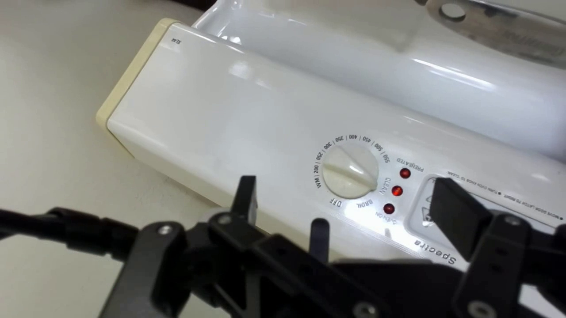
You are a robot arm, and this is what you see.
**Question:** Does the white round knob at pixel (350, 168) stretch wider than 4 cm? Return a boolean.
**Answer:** true

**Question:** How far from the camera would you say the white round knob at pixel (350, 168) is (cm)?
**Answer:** 29.7 cm from the camera.

